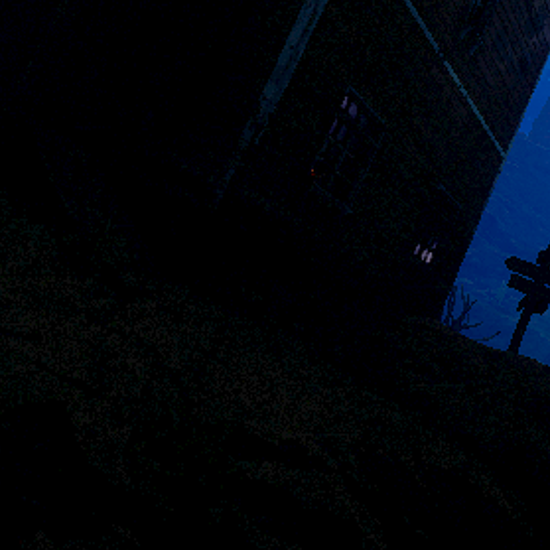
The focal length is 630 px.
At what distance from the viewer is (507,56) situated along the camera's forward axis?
1226cm

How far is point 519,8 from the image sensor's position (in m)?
11.9

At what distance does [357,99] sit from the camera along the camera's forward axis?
28.9 feet

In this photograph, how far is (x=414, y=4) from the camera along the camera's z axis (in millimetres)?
9047

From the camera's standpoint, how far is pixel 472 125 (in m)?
12.1

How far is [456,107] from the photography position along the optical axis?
11.3 m

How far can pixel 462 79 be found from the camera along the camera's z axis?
11.1 meters
